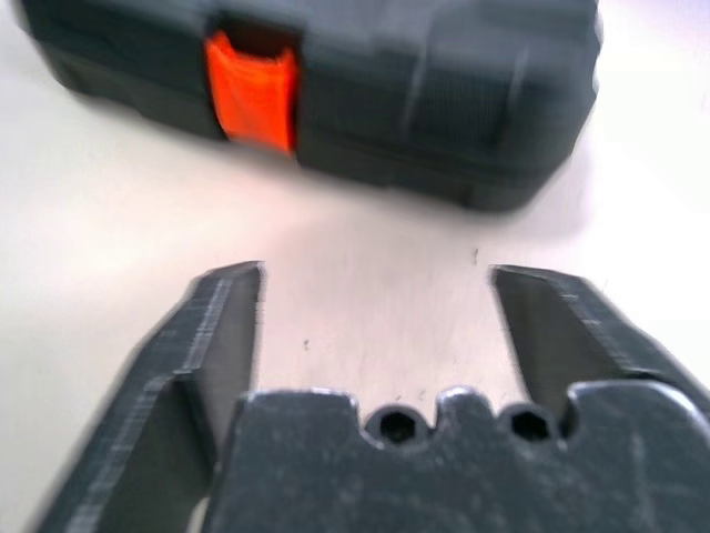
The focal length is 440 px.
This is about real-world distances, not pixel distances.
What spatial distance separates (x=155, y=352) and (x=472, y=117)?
0.389ft

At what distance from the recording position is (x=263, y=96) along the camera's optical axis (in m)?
0.152

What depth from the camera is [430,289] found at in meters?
0.174

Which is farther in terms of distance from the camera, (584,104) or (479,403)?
(584,104)

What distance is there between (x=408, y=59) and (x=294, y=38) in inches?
1.51

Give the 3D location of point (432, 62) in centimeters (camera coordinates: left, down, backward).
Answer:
(-2.4, -6.2, -13.5)

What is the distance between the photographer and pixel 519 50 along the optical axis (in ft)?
0.445

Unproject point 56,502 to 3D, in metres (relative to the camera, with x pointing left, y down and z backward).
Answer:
(0.034, 0.027, -0.049)

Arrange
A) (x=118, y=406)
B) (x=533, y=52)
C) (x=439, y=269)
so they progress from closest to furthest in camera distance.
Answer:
(x=118, y=406), (x=533, y=52), (x=439, y=269)

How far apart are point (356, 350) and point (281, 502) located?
11.2cm

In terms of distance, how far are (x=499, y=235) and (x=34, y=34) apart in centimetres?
21.0

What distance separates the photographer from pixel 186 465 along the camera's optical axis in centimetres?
6.4

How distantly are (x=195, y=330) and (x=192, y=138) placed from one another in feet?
0.530

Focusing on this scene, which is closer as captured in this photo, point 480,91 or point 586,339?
point 586,339

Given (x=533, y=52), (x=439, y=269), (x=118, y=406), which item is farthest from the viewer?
(x=439, y=269)

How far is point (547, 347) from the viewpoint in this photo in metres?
0.079

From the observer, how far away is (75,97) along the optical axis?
0.714ft

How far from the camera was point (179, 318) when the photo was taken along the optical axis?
2.73 inches

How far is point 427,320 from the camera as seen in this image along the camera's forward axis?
6.53 inches

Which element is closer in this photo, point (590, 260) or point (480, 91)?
point (480, 91)

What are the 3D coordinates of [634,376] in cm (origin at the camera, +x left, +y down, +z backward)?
(-4.0, 1.6, -6.2)

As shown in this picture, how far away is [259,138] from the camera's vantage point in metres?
0.169
